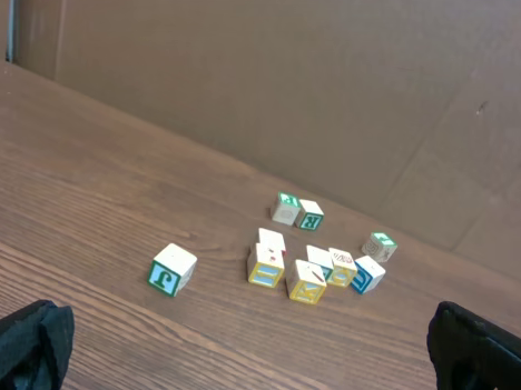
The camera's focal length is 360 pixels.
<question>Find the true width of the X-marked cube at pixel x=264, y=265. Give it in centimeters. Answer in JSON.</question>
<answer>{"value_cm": 3.8}</answer>
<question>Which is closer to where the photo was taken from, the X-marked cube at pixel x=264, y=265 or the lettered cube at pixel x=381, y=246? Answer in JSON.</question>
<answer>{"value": "X-marked cube"}</answer>
